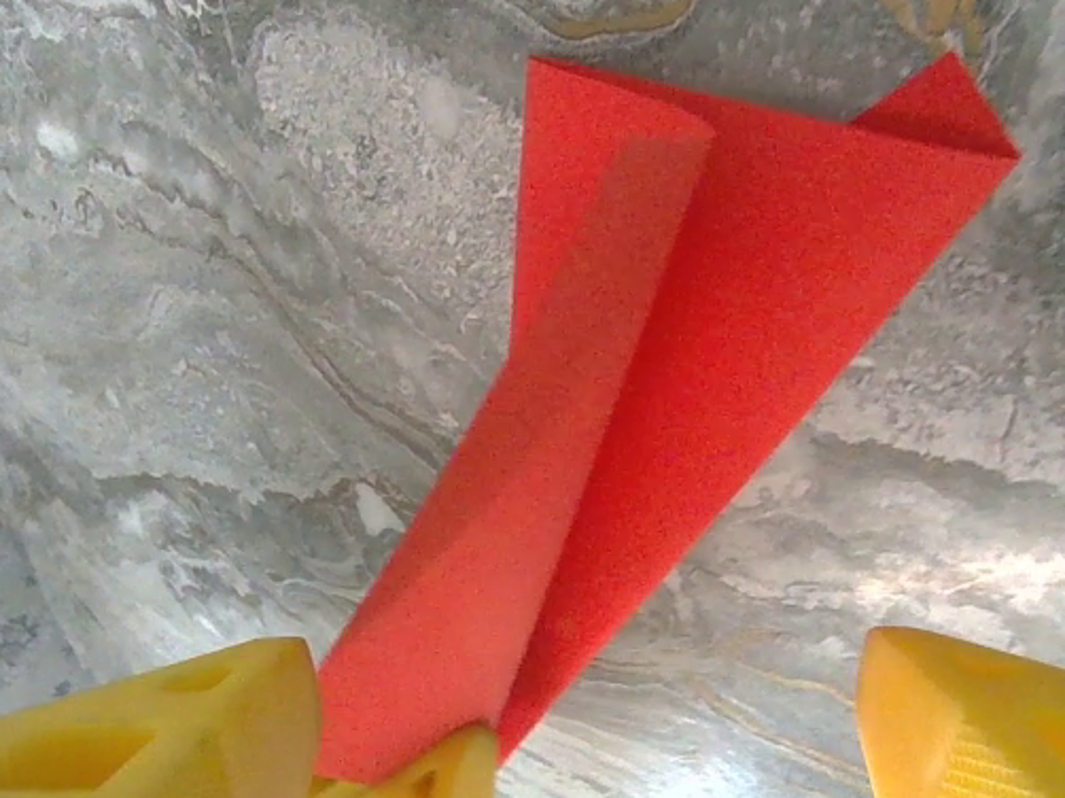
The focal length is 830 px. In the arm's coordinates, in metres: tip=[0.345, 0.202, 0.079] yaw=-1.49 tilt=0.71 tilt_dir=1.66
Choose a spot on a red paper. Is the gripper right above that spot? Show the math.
Red paper: pixel (716, 247)
Going straight down, the gripper lands at: (835, 444)
Offset right in the image ≈ -0.021 m
Offset up in the image ≈ 0.032 m
Image right, in the arm's axes = (cos(yaw), sin(yaw)) = (cos(-1.49), sin(-1.49)) = (0.081, -0.997)
Image up, in the arm's axes = (-sin(yaw), cos(yaw)) = (0.997, 0.081)
Move = offset right × image right + offset up × image up = -0.021 × (0.081, -0.997) + 0.032 × (0.997, 0.081) = (0.030, 0.024) m
Goal = tip + move = (0.345, 0.202) + (0.030, 0.024) = (0.375, 0.226) m
Distance to move = √(0.030² + 0.024²) = 0.038 m
Lined up (within 0.02 m)? 0.038 ≥ 0.02, so no
